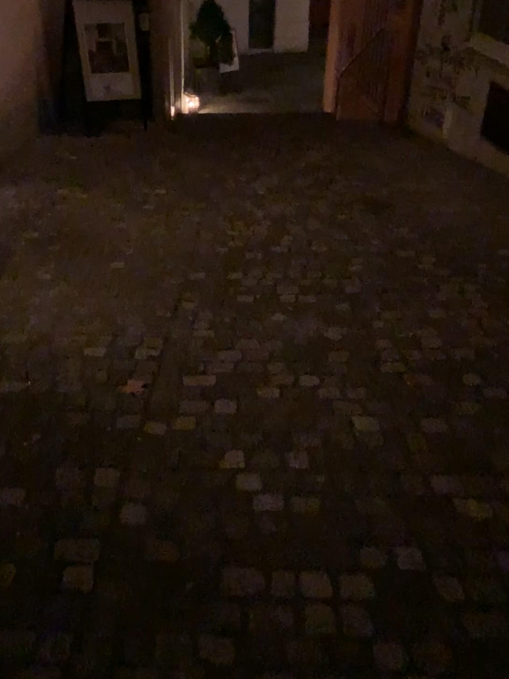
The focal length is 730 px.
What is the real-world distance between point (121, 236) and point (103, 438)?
6.84 ft

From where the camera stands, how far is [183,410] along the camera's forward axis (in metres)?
2.48

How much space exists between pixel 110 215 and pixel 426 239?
1.89 meters

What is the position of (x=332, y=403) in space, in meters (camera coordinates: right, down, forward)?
(0.27, 0.22, 2.52)

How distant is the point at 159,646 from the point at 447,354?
68.1 inches

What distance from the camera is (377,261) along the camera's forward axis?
388cm

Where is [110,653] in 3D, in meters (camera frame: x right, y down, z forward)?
(-0.31, 0.67, 1.54)

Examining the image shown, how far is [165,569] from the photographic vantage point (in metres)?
1.79

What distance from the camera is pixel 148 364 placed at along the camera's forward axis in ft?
9.08

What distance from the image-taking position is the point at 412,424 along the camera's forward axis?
241 centimetres

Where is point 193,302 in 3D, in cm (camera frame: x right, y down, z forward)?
(-28, -17, 334)

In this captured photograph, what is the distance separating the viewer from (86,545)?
1813 mm

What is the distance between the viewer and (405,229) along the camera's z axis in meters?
4.34

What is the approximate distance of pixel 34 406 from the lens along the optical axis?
2.44 meters

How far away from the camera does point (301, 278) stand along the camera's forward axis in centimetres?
364

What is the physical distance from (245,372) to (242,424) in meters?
0.36
